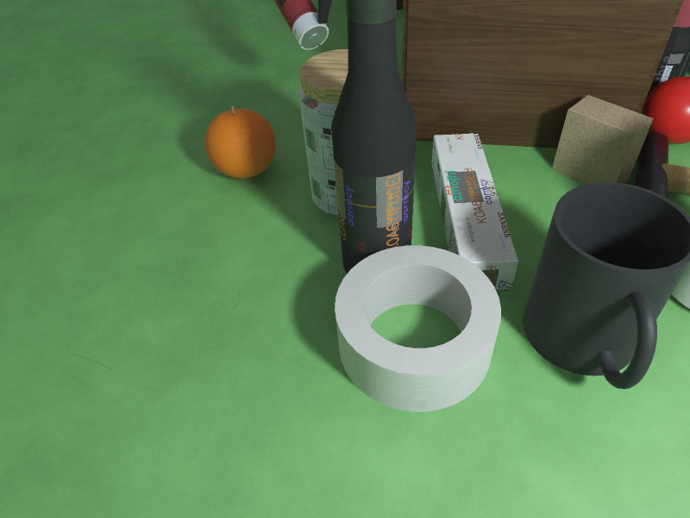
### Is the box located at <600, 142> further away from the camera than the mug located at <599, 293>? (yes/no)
yes

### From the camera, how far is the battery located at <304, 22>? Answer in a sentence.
The camera is separated from the battery located at <304, 22> by 0.525 m.

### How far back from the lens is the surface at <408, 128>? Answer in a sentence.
Looking through the camera, the surface at <408, 128> is about 0.357 m away.

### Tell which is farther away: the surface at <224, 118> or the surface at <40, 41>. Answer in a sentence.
Of the surface at <224, 118> and the surface at <40, 41>, the more distant from the viewpoint is the surface at <40, 41>.

